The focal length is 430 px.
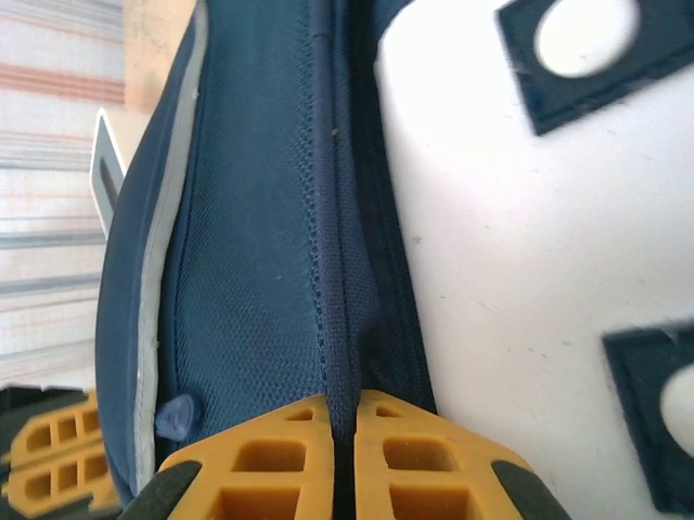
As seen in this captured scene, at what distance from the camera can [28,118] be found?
1.863ft

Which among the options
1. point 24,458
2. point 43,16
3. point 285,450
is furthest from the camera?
point 43,16

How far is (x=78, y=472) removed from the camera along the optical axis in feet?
0.621

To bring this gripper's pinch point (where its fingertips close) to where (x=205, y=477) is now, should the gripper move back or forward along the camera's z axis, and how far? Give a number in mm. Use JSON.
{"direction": "back", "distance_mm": 35}

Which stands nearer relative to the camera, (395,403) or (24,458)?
(395,403)

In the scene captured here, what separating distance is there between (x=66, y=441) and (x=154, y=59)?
0.456 meters

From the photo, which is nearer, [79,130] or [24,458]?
[24,458]

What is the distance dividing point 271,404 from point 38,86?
65.3 centimetres

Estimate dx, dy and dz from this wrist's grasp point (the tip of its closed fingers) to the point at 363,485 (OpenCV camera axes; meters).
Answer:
(0.002, -0.003, -0.036)

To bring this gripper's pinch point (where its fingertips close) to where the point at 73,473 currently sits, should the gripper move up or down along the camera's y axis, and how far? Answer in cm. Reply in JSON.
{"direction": "down", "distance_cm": 6.5}

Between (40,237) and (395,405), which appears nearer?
(395,405)

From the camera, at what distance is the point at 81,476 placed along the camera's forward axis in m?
0.188

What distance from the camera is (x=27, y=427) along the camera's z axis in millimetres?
195

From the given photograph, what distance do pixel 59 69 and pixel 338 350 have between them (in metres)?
0.678

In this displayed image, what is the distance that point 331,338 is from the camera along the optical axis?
0.292 ft

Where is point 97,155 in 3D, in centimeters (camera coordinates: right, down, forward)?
(-30.0, -12.4, 51.4)

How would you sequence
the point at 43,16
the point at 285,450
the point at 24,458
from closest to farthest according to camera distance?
the point at 285,450 → the point at 24,458 → the point at 43,16

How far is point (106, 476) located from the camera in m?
0.190

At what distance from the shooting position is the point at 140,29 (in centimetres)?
53.0

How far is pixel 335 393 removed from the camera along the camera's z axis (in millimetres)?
82

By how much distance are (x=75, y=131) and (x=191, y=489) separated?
691mm

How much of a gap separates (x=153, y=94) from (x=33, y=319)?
399 mm

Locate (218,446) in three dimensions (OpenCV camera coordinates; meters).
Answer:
(-0.020, 0.030, 0.068)

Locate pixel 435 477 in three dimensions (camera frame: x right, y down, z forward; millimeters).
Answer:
(13, 31, 60)

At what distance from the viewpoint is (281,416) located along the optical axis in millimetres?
78

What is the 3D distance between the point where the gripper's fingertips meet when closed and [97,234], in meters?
0.691

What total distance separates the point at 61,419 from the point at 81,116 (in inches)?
21.56
